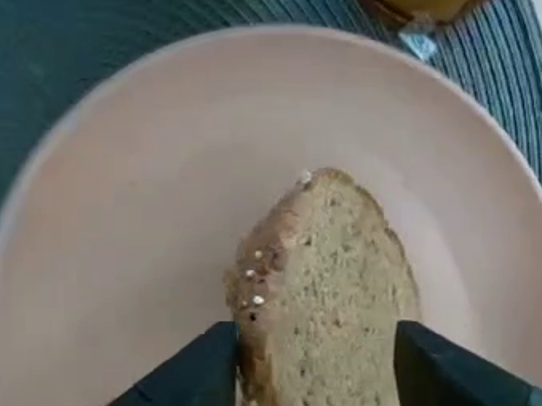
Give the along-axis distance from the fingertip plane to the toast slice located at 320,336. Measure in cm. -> 0.9
